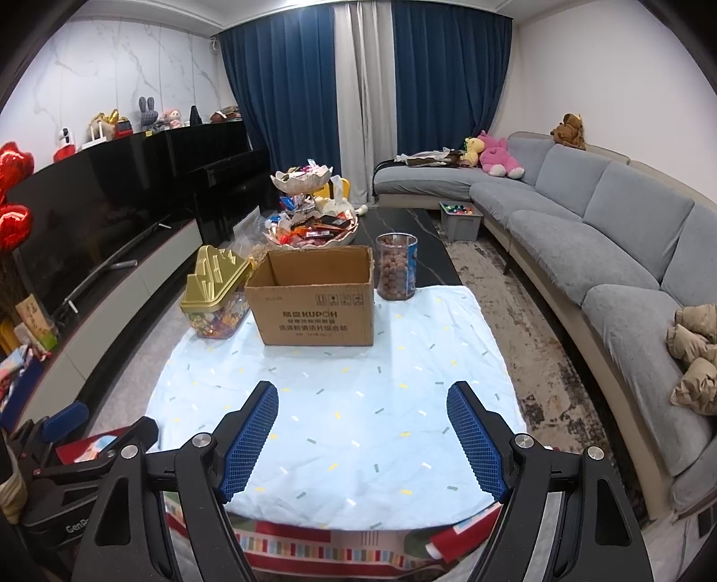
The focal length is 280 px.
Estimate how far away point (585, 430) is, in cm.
66.3
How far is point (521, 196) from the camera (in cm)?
143.8
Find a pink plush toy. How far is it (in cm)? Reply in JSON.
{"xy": [496, 162], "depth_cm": 195.1}
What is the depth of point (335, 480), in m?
0.332
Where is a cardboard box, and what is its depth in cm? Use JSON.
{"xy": [312, 296], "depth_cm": 46.9}
